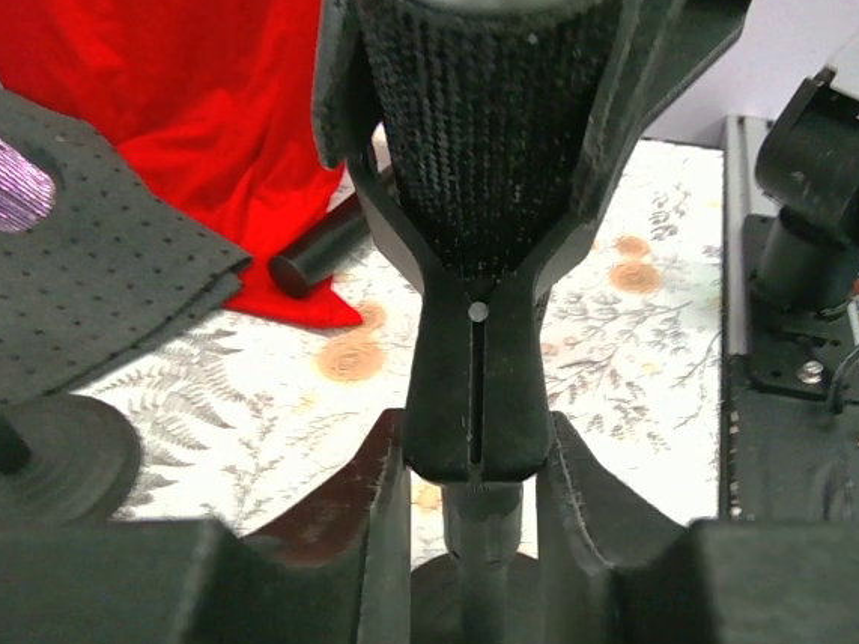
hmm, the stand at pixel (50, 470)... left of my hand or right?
left
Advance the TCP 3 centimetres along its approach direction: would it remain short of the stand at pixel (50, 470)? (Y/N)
Y
